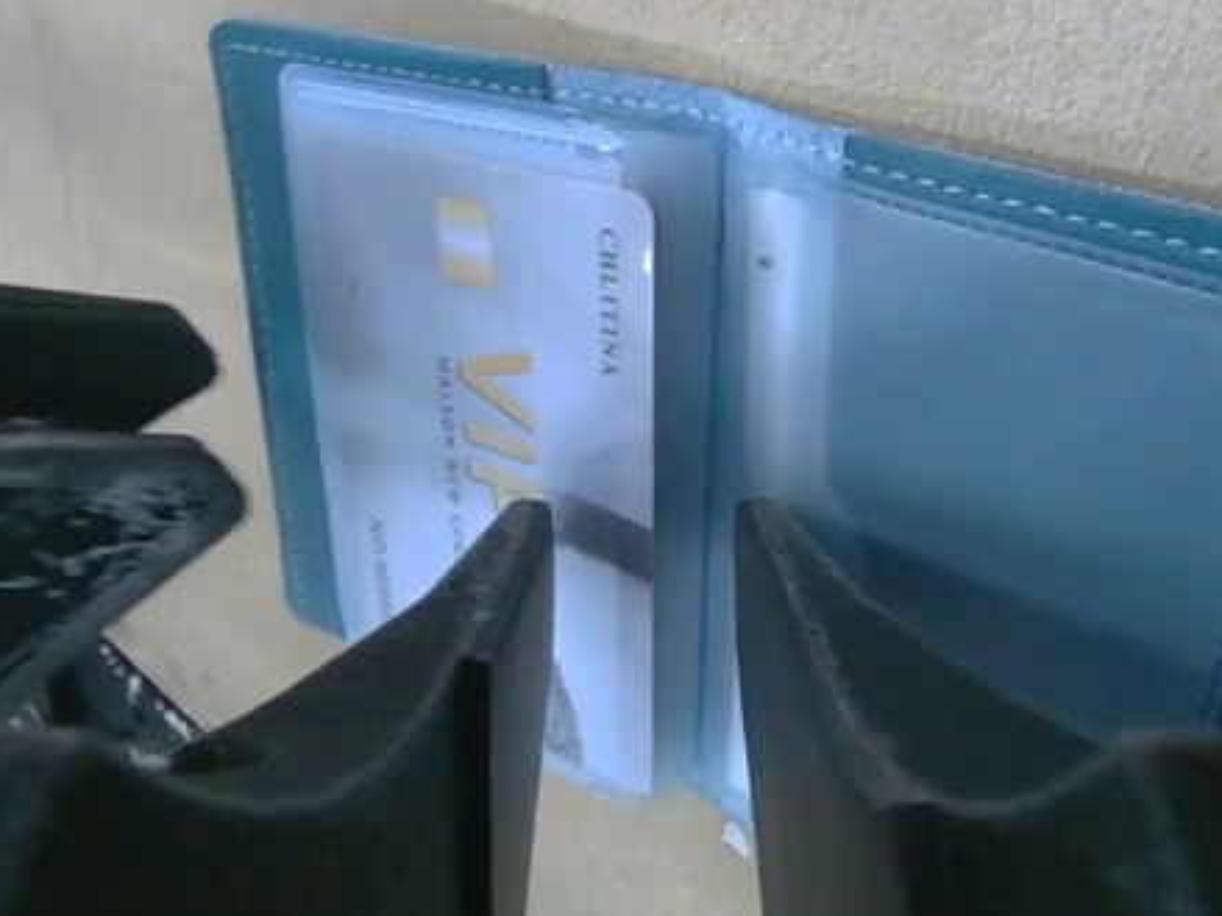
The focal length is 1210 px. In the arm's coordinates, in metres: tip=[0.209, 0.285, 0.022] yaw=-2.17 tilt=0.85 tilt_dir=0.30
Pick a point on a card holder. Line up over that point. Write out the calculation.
Card holder: at (1095, 402)
Spot straight below the gripper: (641, 519)
Gap right in the picture: about 0.050 m
Gap up in the picture: about 0.027 m
Picture right, in the arm's axes = (cos(yaw), sin(yaw)) = (cos(-2.17), sin(-2.17)) = (-0.564, -0.826)
Picture up, in the arm's axes = (-sin(yaw), cos(yaw)) = (0.826, -0.564)
Move = gap right * picture right + gap up * picture up = 0.050 * (-0.564, -0.826) + 0.027 * (0.826, -0.564) = (-0.006, -0.057) m
New position = tip + move = (0.209, 0.285) + (-0.006, -0.057) = (0.203, 0.228) m
Length of the move = sqrt((-0.006)^2 + (-0.057)^2) = 0.057 m
Lined up to begin with (within 0.02 m)? 0.057 >= 0.02, so no
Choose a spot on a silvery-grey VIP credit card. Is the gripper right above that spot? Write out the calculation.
Silvery-grey VIP credit card: at (471, 263)
Spot straight below the gripper: (641, 519)
Gap right in the picture: about -0.024 m
Gap up in the picture: about 0.028 m
Picture right, in the arm's axes = (cos(yaw), sin(yaw)) = (cos(-2.17), sin(-2.17)) = (-0.564, -0.826)
Picture up, in the arm's axes = (-sin(yaw), cos(yaw)) = (0.826, -0.564)
Move = gap right * picture right + gap up * picture up = -0.024 * (-0.564, -0.826) + 0.028 * (0.826, -0.564) = (0.037, 0.004) m
New position = tip + move = (0.209, 0.285) + (0.037, 0.004) = (0.246, 0.289) m
Length of the move = sqrt(0.037^2 + 0.004^2) = 0.037 m
Lined up (within 0.02 m)? 0.037 >= 0.02, so no
